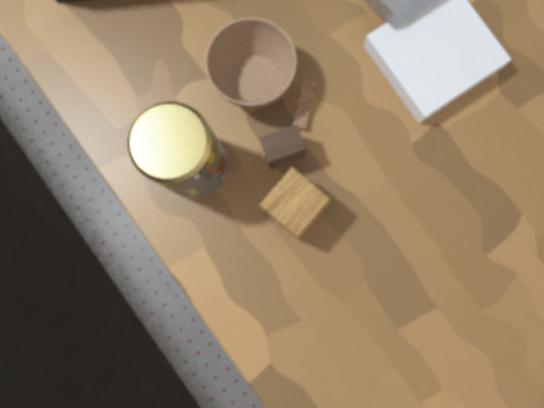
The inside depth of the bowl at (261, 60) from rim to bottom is 0.047 meters.
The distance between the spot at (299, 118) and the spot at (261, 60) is 0.082 meters.
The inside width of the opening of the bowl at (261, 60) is 0.090 meters.
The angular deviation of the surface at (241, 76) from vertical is 90 deg.
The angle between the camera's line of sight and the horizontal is 82 deg.
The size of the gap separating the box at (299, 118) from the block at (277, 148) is 0.006 meters.
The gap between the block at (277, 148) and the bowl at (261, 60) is 0.030 meters.
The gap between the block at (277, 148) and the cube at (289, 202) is 0.014 meters.
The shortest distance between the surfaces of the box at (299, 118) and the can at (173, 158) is 0.078 meters.
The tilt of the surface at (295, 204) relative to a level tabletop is 0 deg.
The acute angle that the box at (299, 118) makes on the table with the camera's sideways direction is 78 deg.
